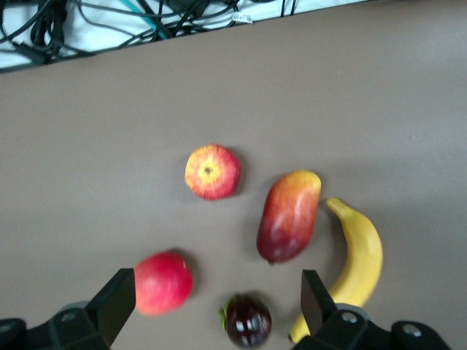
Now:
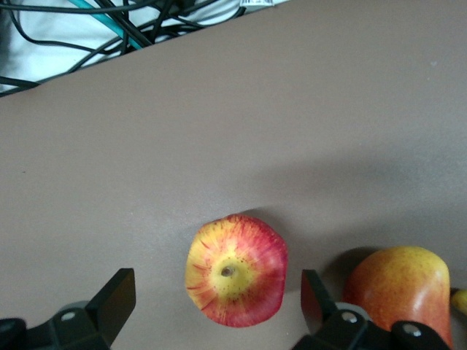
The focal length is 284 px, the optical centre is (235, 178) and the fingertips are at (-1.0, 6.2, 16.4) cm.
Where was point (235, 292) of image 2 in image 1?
[210, 180]
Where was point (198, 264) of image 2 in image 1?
[192, 164]
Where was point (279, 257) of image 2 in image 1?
[234, 164]
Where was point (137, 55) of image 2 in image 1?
[164, 43]
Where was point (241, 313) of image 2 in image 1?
[212, 191]
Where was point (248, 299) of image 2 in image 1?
[216, 184]
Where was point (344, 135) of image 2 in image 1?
[283, 108]
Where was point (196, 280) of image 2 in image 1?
[191, 172]
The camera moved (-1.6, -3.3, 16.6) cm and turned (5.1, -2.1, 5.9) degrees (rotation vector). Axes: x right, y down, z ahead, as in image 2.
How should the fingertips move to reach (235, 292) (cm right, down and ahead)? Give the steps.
In image 1: (210, 180)
Lens distortion: small
With the camera's turn undone = (210, 180) rotated by (-5.1, 2.1, -5.9) degrees = (222, 207)
Parallax in y = 207 - 292 = -85 px
Pixels from centre = 207 - 178 = 29 px
Depth = (focal length * move down - pixels from centre * move ahead) / parallax = (284 * (-3.3) - 29 * 16.6) / (-85) = (-937.2 - 481.4) / (-85) = -1418.6 / (-85) = 16.7 cm
Right of the camera = (x - centre x) * depth / focal length = (235 - 235) * 16.7 / 284 = 0.0 cm
Down from the camera = (y - centre y) * depth / focal length = (292 - 178) * 16.7 / 284 = 6.7 cm
From the fingertips = (right, down, depth) - fingertips = (0.0, 6.7, 16.7) - (-1.0, 6.2, 16.4) = (1.0, 0.5, 0.3) cm
Would closing now pinch that exact spot? yes
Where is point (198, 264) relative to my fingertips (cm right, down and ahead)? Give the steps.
In image 1: (192, 164)
Lens distortion: small
With the camera's turn undone = (192, 164) rotated by (-5.1, 2.1, -5.9) degrees = (203, 193)
Parallax in y = 193 - 264 = -71 px
Pixels from centre = 193 - 178 = 15 px
Depth = (focal length * move down - pixels from centre * move ahead) / parallax = (284 * (-3.3) - 15 * 16.6) / (-71) = (-937.2 - 249) / (-71) = -1186.2 / (-71) = 16.7 cm
Right of the camera = (x - centre x) * depth / focal length = (198 - 235) * 16.7 / 284 = -2.2 cm
Down from the camera = (y - centre y) * depth / focal length = (264 - 178) * 16.7 / 284 = 5.1 cm
From the fingertips = (right, down, depth) - fingertips = (-2.2, 5.1, 16.7) - (-1.0, 6.2, 16.4) = (-1.2, -1.1, 0.3) cm
Would closing now pinch that exact spot? maybe
